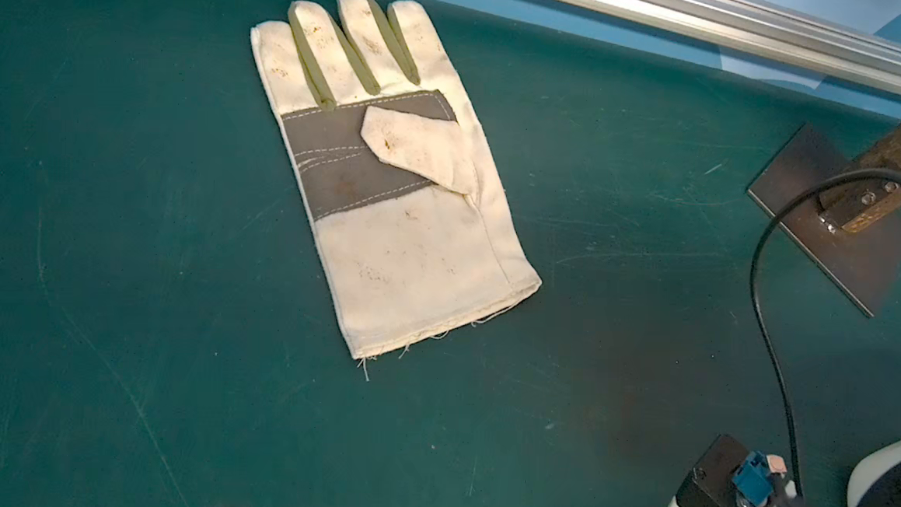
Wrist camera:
Q1. In which direction and by how much should the end effector translate sideways to align with the glove at [398, 177]?
(A) 7.5 centimetres right
(B) 7.5 centimetres left
A1. (B)

Q2. How far is the glove at [398, 177] beyond where the jaws currently end, along the gripper axis?
(A) 25.1 centimetres
(B) 3.2 centimetres
(C) 12.6 centimetres
(D) 6.3 centimetres
A2. (A)

